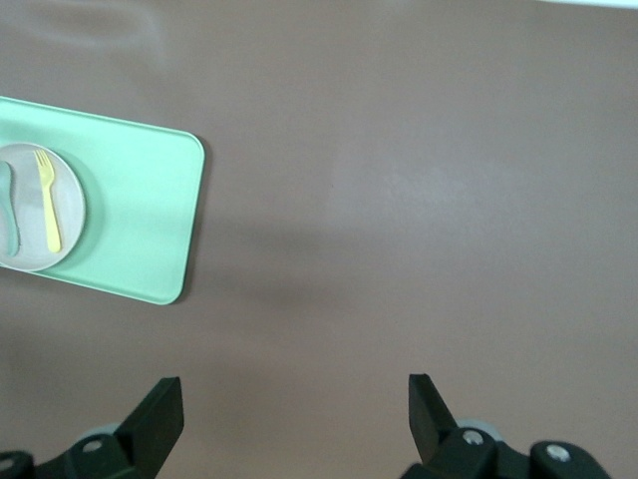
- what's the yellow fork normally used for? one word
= Eating
- distance camera point (205, 26)
(Unit: m) Leave out the unit.
= 0.566
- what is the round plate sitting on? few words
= On the green tray
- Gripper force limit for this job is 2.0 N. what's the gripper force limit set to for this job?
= The gripper force limit is 2.0 N.
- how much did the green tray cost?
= I can't tell the tray's price from a photo.
- Range to the plate at (65, 215), in m? Leave out the unit.
= 0.599
- what is distance of point (35, 245) to the camera
(Unit: m) Leave out the unit.
= 0.602
- Looking at this photo, what's the depth of the tray at (131, 221), in m? Leave out the unit.
= 0.601
